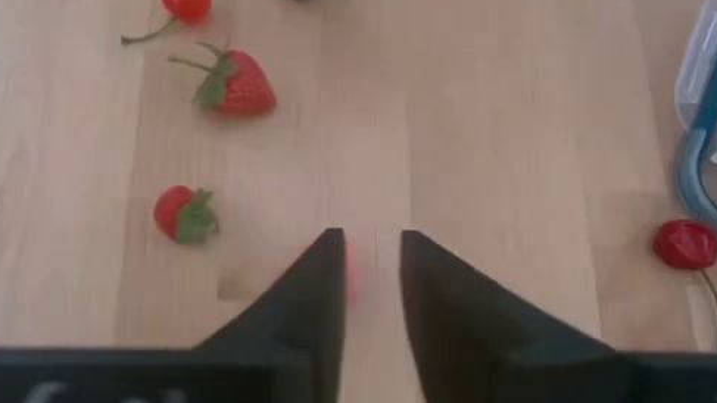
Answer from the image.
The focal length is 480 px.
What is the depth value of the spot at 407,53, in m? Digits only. 0.264
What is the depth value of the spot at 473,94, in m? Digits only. 0.264
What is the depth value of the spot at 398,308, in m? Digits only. 0.235
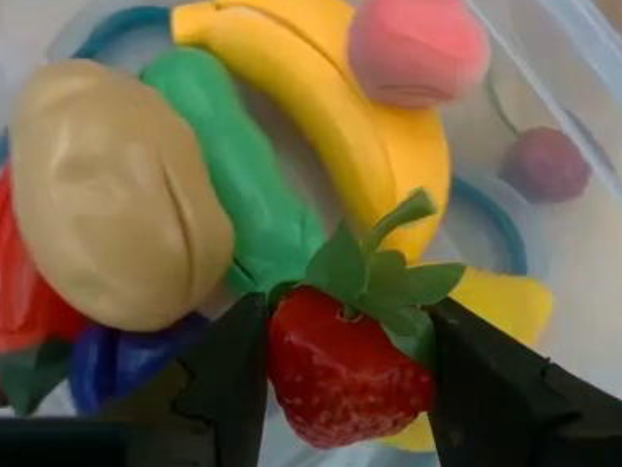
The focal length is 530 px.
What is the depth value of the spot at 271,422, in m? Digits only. 0.148
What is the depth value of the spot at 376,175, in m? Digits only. 0.132
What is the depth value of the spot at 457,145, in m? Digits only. 0.182
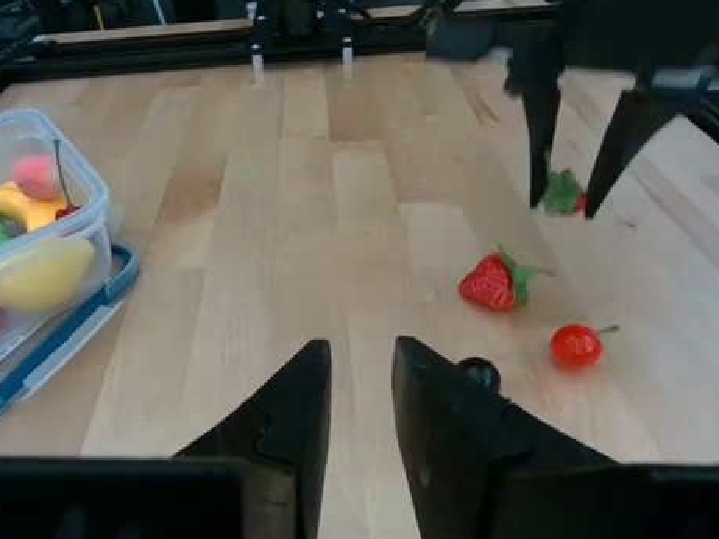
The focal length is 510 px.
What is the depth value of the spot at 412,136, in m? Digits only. 0.462
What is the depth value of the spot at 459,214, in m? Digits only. 0.377
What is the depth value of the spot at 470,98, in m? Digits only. 0.514
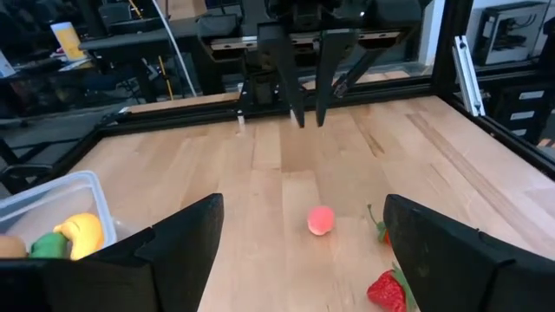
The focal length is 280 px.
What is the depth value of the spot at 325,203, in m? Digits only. 0.352
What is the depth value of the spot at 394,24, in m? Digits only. 0.231
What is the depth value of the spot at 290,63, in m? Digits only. 0.239
